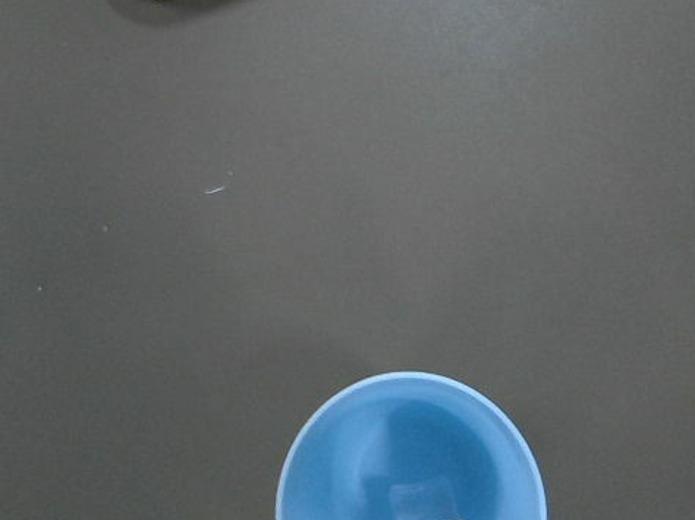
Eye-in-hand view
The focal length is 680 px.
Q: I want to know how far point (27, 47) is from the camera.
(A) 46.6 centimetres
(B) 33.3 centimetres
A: (B) 33.3 centimetres
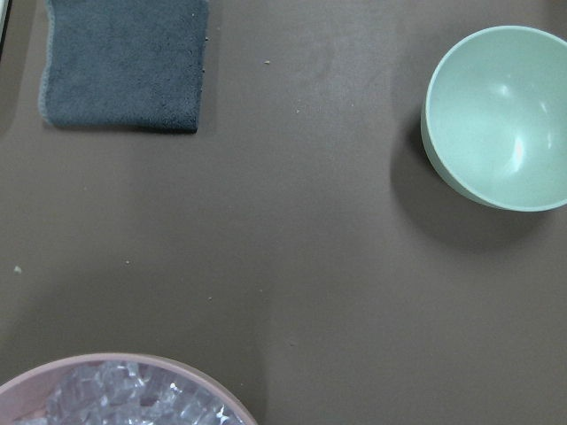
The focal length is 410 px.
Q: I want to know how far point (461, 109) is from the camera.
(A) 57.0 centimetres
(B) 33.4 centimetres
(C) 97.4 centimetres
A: (B) 33.4 centimetres
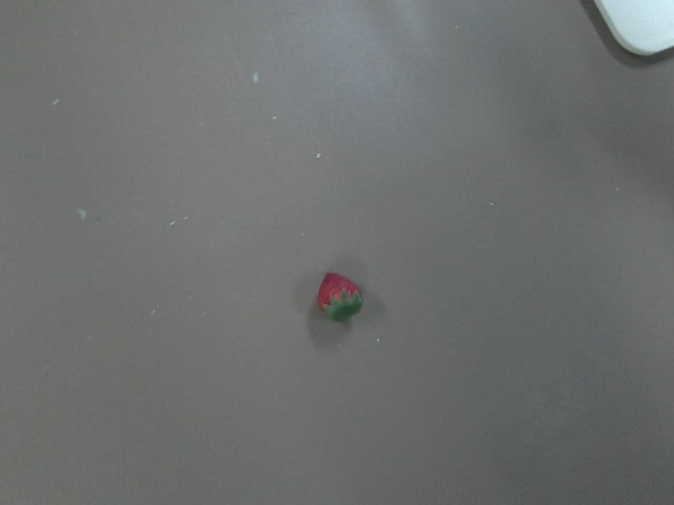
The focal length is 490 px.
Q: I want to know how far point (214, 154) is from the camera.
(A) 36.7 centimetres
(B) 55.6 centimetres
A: (A) 36.7 centimetres
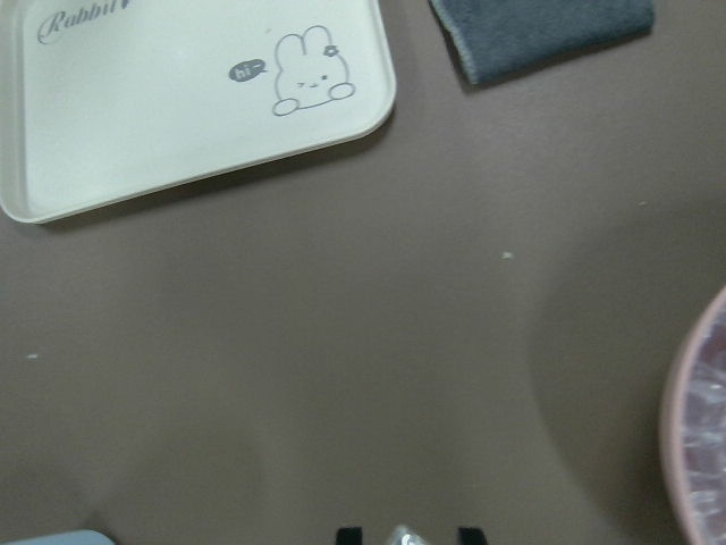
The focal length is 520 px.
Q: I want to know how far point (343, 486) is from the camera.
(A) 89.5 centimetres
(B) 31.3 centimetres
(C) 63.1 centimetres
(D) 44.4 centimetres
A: (B) 31.3 centimetres
